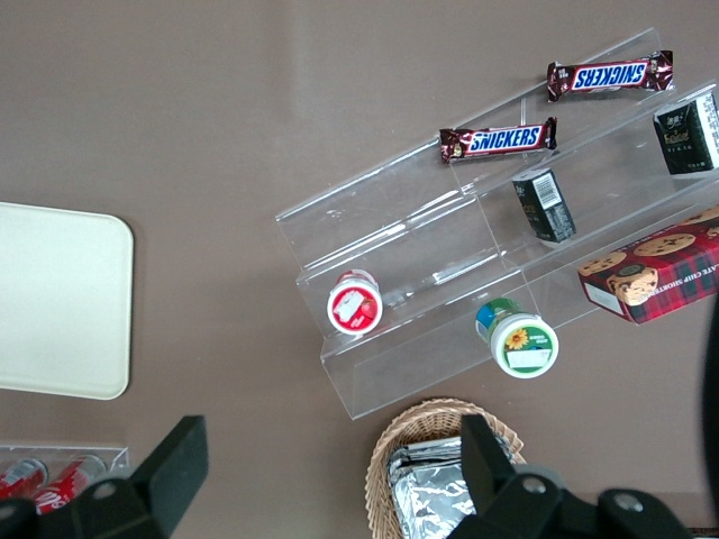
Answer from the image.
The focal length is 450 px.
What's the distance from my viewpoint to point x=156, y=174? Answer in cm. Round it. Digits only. 56
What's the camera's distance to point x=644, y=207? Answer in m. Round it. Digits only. 0.54
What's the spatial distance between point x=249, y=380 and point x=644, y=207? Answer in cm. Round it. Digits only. 54
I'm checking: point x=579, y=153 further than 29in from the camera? no
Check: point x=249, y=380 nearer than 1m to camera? yes
